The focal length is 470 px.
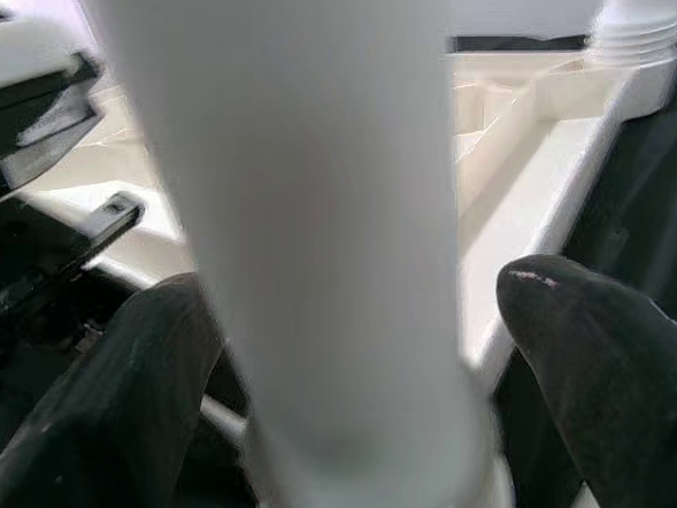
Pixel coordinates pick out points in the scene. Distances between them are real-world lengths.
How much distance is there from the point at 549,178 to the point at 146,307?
268 millimetres

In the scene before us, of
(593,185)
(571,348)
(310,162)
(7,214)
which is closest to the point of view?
(310,162)

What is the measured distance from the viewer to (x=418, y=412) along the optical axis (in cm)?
7.4

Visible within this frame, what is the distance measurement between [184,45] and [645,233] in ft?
0.928

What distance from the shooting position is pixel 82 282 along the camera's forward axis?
138 mm

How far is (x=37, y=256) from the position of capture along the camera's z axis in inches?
4.83

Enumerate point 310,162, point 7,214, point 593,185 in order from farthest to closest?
point 593,185
point 7,214
point 310,162

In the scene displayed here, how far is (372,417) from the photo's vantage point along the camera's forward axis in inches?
2.76

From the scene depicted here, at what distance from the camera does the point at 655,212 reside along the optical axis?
0.273 m

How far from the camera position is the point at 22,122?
0.093 m

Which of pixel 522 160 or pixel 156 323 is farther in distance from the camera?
pixel 522 160

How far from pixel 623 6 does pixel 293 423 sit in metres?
0.331

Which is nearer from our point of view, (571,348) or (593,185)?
(571,348)

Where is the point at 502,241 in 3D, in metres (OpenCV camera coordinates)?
(0.084, -0.006, 0.238)

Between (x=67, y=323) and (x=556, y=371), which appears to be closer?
(x=556, y=371)

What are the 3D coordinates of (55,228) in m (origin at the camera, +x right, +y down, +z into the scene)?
(-0.081, -0.007, 0.130)

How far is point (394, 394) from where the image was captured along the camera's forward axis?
0.070 meters

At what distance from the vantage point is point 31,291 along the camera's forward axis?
0.118 metres

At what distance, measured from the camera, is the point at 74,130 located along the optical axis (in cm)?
10.8

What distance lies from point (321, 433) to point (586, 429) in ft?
0.131

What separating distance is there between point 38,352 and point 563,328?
125 millimetres

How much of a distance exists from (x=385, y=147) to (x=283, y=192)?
0.042 feet

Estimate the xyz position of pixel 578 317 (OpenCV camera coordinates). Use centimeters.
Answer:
(3.8, 1.0, 7.4)
